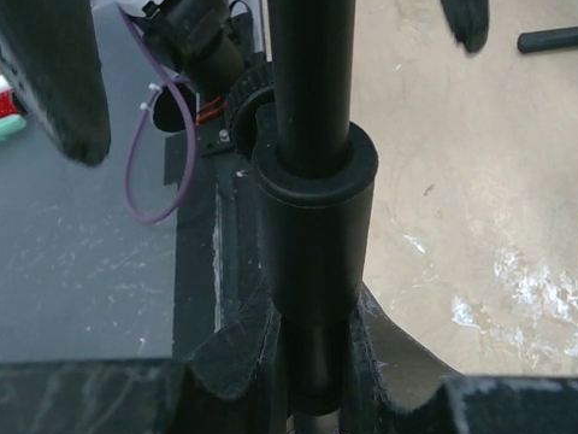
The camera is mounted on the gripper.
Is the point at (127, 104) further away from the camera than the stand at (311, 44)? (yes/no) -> yes
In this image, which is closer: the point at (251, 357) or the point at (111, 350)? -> point at (251, 357)
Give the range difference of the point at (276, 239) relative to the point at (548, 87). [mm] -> -355
